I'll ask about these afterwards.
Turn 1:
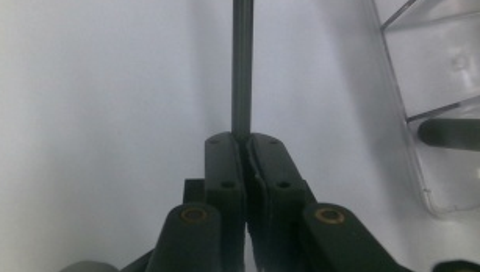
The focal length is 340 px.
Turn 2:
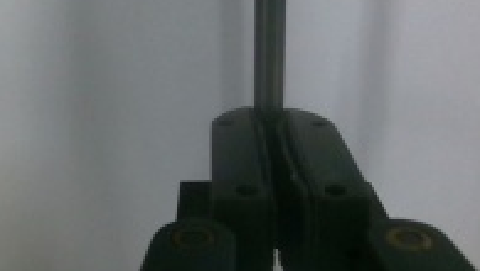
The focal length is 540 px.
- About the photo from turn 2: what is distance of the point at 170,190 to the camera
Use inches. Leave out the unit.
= 5.8
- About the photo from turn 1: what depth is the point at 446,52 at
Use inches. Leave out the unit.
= 6.1
